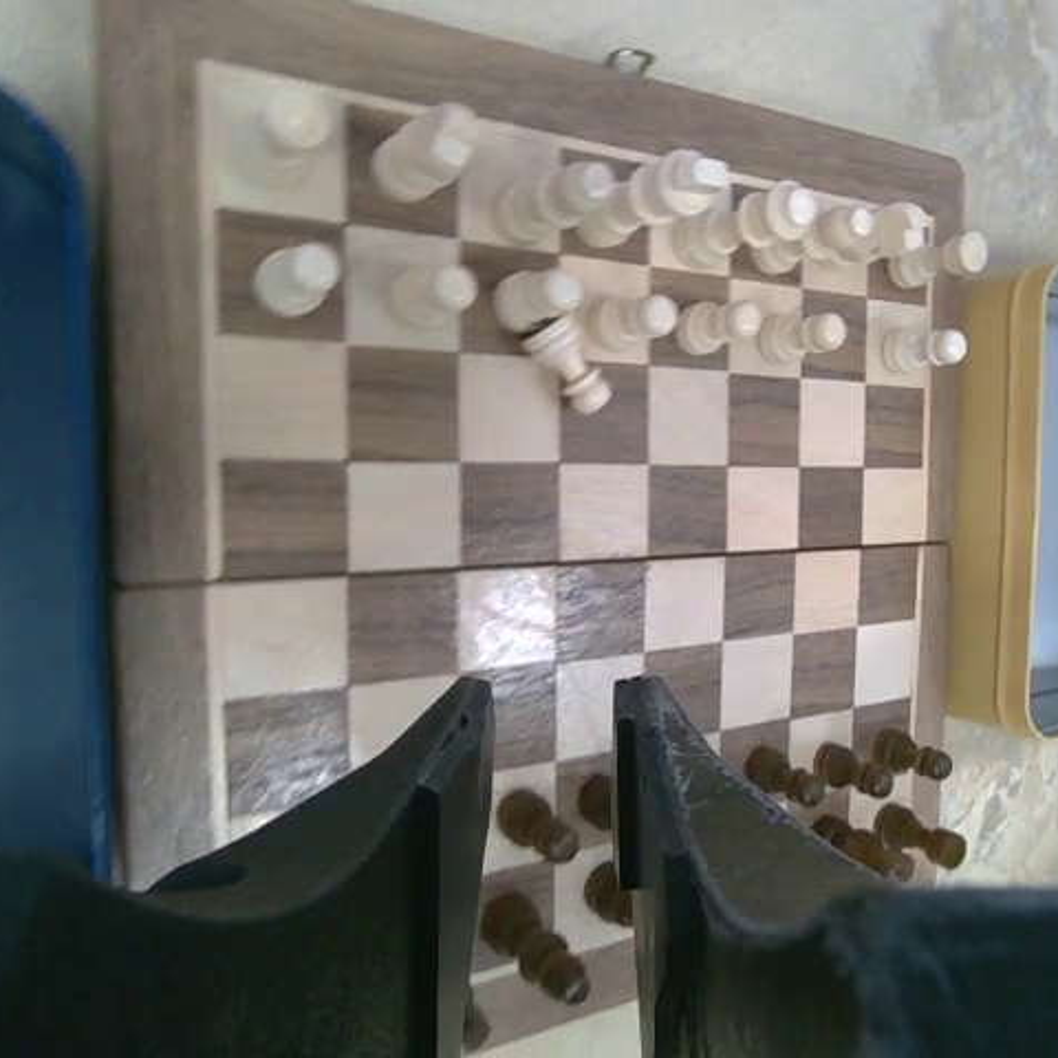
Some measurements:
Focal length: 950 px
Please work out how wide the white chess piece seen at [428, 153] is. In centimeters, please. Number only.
1.7
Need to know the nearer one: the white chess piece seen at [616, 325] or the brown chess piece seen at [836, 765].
white chess piece
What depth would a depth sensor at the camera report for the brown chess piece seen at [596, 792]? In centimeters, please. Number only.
28.4
